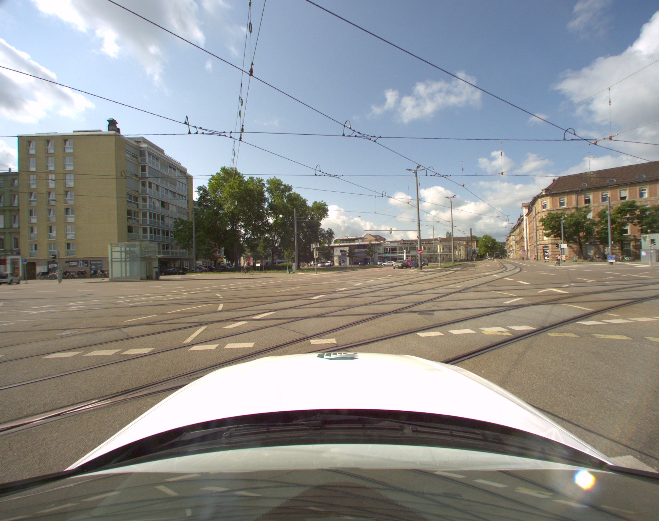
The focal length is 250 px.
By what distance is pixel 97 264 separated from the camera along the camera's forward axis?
39.5 metres

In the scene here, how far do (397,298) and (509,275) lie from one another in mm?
14990

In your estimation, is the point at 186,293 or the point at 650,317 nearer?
the point at 650,317

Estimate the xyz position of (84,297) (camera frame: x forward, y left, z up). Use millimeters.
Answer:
(14970, 15138, -2290)

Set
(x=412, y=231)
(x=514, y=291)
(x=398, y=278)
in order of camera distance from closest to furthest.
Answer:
(x=514, y=291), (x=398, y=278), (x=412, y=231)

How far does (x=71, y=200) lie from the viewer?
132 feet

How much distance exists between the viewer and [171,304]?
10512 millimetres

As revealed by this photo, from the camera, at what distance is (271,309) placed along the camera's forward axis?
8.22 meters

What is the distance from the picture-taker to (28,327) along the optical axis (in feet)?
23.6

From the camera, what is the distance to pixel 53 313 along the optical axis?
924 centimetres

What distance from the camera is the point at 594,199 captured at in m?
53.1

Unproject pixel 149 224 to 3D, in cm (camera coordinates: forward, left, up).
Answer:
(4412, 3297, 615)

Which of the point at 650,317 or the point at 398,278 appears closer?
the point at 650,317

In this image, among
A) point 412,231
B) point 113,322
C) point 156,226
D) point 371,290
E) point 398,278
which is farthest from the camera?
point 156,226

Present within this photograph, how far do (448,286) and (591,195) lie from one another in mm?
65445

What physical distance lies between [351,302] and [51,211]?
56242mm

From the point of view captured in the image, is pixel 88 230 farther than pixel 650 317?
Yes

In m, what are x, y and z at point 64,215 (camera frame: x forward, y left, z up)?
(39.76, 43.53, 6.96)

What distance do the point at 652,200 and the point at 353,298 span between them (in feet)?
243

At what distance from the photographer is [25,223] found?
40.0 meters

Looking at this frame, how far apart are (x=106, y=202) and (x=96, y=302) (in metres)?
38.3

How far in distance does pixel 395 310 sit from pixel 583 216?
58646 millimetres

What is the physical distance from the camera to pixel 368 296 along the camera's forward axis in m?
10.5
